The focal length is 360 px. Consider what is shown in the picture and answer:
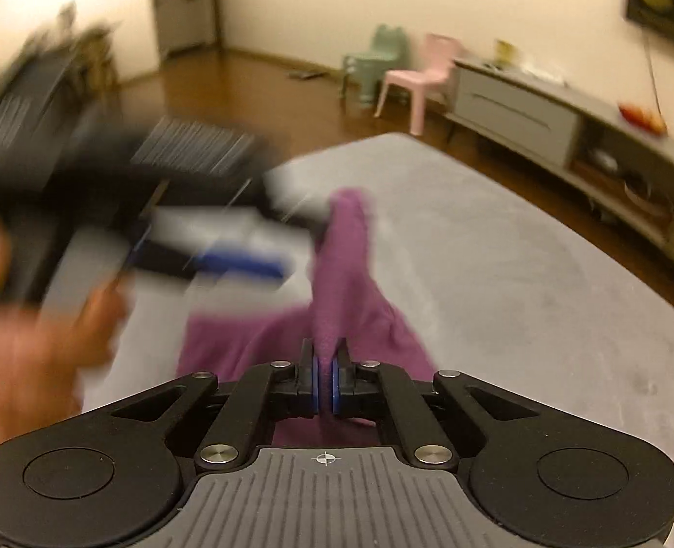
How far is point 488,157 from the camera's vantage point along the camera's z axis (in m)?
1.599

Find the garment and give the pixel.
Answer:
(347,271)

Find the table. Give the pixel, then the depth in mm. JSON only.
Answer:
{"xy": [517, 276], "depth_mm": 354}

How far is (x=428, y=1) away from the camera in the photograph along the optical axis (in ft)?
5.349

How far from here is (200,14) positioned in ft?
12.578

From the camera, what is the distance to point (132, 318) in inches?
12.55

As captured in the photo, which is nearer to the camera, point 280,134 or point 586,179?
point 586,179

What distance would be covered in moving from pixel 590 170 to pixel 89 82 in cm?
383.6

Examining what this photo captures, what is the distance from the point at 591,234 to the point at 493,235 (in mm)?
1128

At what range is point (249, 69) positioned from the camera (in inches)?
122.40

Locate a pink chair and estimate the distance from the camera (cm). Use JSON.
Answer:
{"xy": [420, 81], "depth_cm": 163.7}

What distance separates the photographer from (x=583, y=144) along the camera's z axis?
1100 millimetres

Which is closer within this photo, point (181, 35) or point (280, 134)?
point (280, 134)

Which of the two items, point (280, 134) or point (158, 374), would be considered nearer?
point (158, 374)

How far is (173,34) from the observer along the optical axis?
3.737m

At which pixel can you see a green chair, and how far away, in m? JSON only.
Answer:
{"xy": [371, 66], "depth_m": 1.934}

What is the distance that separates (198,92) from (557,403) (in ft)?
10.485

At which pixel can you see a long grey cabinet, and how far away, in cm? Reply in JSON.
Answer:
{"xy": [542, 115], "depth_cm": 113.7}

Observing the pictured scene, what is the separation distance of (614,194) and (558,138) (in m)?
0.301

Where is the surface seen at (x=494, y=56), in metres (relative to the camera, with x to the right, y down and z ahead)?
(0.824, -1.129, 1.505)

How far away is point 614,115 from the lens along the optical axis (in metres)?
0.993

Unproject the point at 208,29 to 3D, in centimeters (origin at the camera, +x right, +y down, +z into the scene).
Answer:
(-176.5, -339.4, 395.4)
